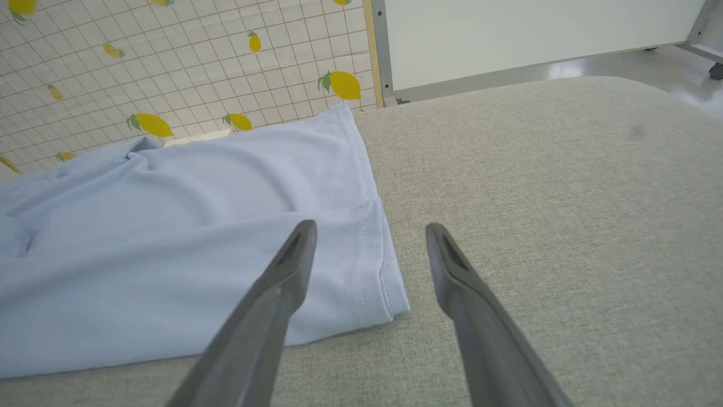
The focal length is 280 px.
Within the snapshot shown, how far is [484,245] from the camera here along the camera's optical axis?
0.618ft

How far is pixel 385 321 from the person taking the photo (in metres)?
0.159

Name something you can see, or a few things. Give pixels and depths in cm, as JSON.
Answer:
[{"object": "white panel", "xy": [528, 33], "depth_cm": 92.1}, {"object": "lemon-patterned sheet", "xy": [166, 61], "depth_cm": 73.6}, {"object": "garment", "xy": [194, 250], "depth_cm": 22.5}]

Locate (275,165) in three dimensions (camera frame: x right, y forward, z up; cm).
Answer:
(-8.6, 28.8, 3.9)

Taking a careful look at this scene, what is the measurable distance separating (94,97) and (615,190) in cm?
114.9

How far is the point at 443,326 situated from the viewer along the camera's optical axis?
0.157m

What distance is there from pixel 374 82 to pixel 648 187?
721mm

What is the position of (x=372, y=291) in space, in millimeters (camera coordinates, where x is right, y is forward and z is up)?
(7, 166, -52)

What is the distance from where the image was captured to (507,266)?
176 mm

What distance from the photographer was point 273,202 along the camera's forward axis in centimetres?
25.3

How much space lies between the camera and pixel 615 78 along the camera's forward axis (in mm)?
350

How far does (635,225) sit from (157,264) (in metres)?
0.351

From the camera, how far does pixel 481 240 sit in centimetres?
19.2

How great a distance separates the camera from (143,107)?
81.5 cm

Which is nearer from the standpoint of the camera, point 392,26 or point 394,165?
point 394,165

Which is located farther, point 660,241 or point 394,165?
point 394,165

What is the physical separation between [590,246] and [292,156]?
26.4cm

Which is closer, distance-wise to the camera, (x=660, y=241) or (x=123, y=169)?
(x=660, y=241)
